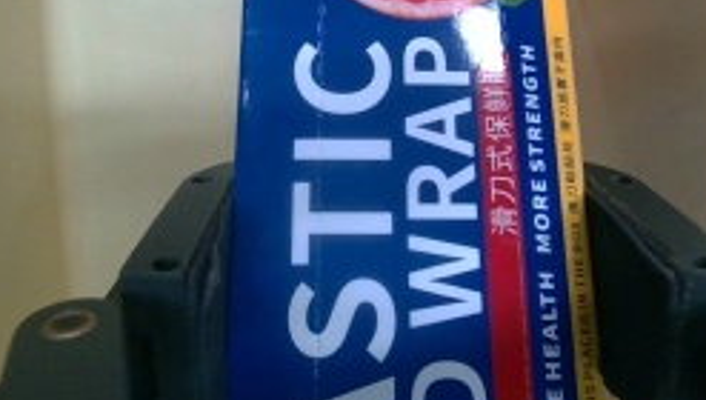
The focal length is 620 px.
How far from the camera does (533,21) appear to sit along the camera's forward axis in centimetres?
8.9

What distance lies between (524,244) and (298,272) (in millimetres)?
31

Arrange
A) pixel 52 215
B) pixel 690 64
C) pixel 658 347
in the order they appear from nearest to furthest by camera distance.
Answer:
1. pixel 658 347
2. pixel 690 64
3. pixel 52 215

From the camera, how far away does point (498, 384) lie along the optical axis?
8.3 cm

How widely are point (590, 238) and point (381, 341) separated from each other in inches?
1.28

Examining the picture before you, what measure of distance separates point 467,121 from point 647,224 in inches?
1.05

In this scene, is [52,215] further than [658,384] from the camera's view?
Yes

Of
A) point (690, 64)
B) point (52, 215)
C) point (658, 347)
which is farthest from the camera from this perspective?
point (52, 215)

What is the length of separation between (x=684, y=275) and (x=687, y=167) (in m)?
0.028

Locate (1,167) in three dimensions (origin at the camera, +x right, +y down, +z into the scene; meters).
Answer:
(-0.105, -0.010, 0.182)

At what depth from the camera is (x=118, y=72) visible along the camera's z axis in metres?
0.220

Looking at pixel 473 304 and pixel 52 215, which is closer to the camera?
pixel 473 304

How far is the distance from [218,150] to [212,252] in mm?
163

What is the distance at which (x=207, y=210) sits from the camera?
0.083m

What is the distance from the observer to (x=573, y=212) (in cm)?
8.6

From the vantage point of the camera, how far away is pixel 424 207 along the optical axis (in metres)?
0.085

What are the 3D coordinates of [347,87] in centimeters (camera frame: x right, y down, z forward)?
(-0.1, -1.6, 8.8)

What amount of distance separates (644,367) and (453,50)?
0.048 metres

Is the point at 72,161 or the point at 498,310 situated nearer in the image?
the point at 498,310

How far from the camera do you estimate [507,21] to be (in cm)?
8.9

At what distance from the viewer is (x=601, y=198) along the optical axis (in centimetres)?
8.6

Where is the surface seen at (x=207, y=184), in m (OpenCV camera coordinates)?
(-0.021, -0.002, 0.090)

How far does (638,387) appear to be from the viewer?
7.9 cm
